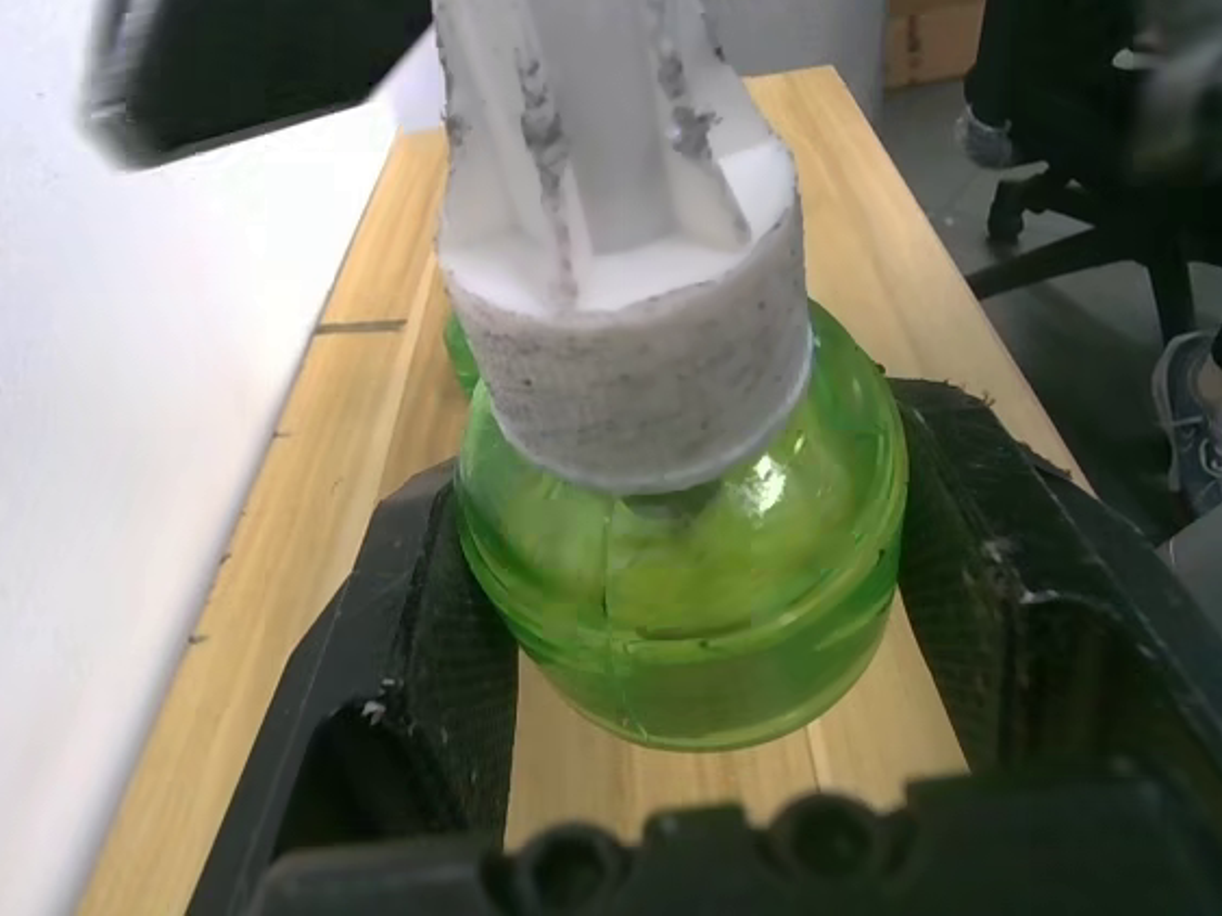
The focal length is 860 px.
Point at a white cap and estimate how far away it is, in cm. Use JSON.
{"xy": [624, 242], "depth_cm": 5.8}
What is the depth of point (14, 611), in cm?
26.1
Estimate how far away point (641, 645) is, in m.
0.07
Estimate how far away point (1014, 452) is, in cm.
7.5
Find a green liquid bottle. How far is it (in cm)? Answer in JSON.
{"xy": [706, 617], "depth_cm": 6.8}
